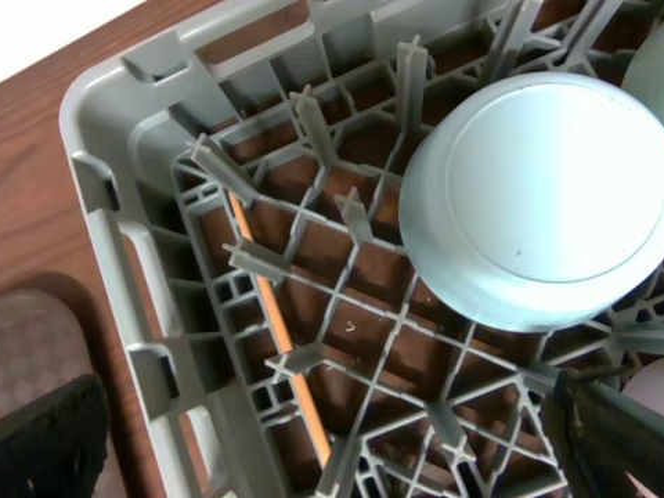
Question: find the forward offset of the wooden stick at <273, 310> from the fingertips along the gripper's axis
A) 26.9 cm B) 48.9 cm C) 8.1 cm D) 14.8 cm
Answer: D

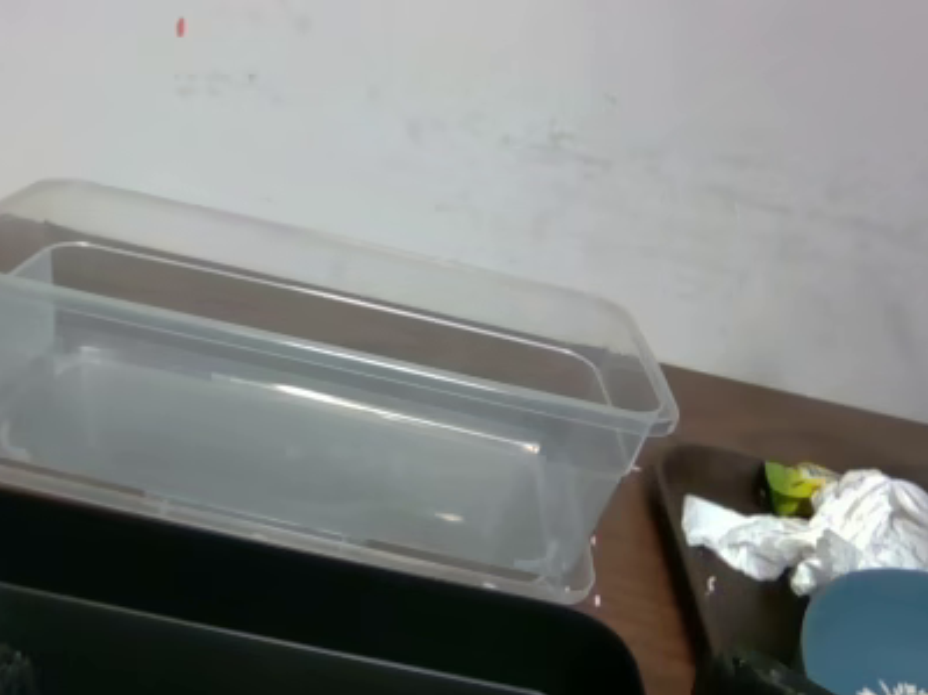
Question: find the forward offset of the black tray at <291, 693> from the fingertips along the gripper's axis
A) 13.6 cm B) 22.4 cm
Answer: A

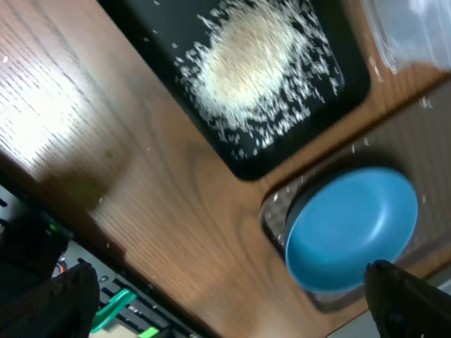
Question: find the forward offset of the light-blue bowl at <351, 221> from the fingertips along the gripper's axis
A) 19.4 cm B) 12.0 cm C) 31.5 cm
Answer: C

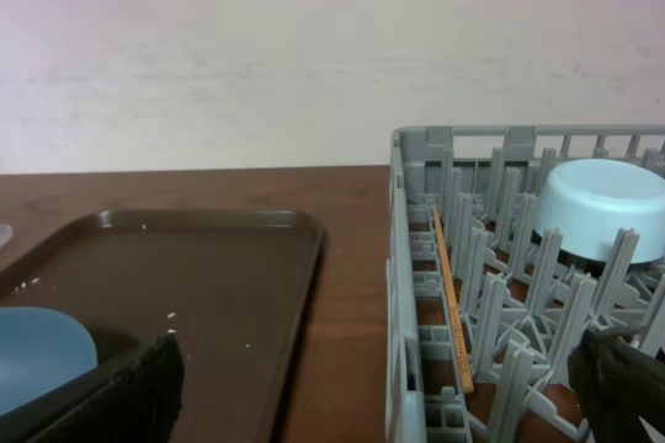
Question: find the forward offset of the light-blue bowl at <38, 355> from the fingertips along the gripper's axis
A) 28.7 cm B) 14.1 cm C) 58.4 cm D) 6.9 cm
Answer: B

